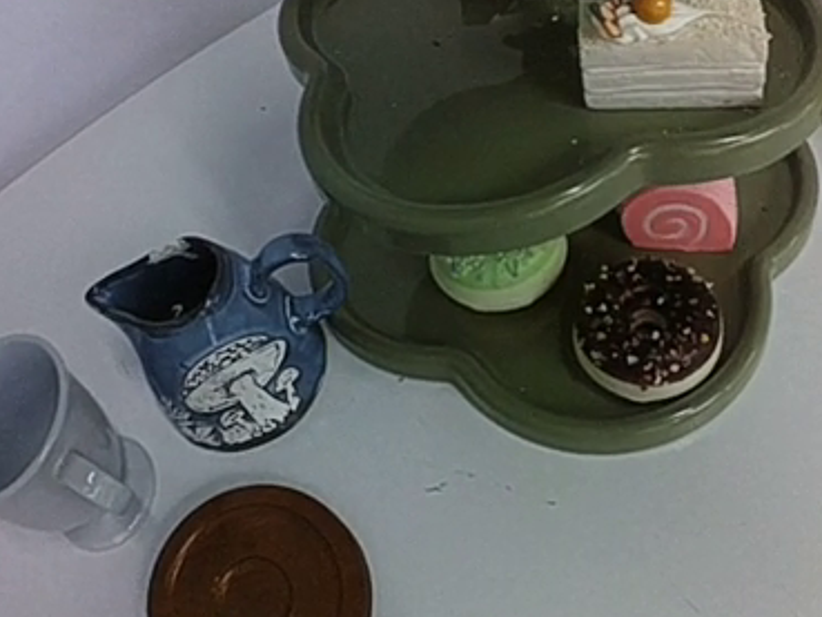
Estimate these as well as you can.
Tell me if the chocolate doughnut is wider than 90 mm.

No

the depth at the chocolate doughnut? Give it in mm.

336

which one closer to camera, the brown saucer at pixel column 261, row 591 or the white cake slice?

white cake slice

